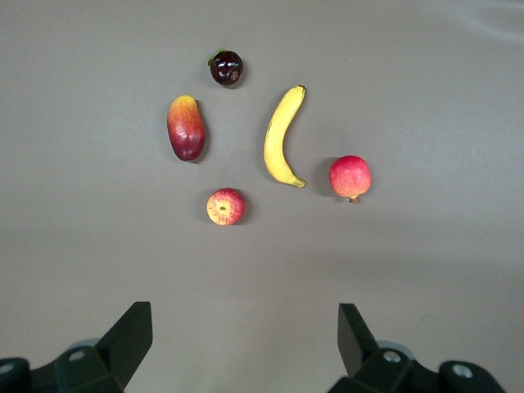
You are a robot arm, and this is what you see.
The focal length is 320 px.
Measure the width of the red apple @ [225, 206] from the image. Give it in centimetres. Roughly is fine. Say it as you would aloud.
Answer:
Seven centimetres.
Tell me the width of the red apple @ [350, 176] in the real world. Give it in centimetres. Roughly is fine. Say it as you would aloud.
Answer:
Eight centimetres.
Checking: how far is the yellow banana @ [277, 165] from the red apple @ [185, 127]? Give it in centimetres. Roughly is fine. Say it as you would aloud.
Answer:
Eighteen centimetres.
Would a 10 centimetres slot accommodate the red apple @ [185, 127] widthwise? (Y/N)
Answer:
Y.
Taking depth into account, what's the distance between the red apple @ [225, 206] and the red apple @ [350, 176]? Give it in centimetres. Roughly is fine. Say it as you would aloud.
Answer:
Twenty-three centimetres.
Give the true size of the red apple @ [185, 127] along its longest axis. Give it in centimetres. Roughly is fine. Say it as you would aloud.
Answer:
Eleven centimetres.
